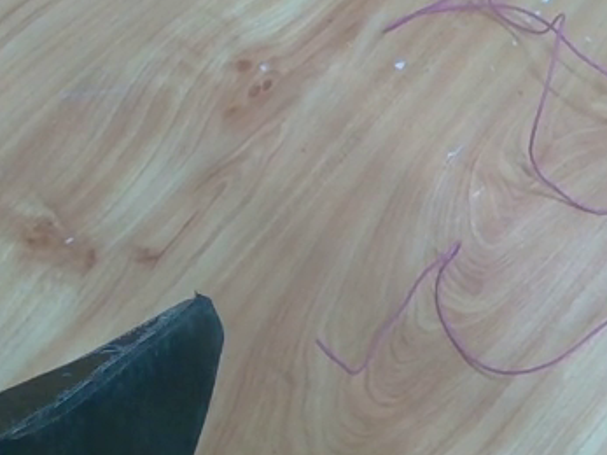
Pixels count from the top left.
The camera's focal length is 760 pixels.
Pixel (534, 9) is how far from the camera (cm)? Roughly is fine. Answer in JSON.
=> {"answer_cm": 29}
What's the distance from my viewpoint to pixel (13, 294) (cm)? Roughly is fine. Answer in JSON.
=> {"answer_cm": 28}
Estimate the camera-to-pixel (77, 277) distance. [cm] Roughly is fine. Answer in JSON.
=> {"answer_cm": 28}
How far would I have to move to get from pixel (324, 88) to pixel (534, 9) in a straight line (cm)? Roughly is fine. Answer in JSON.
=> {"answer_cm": 9}
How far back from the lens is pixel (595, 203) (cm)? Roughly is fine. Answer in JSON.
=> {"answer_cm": 28}
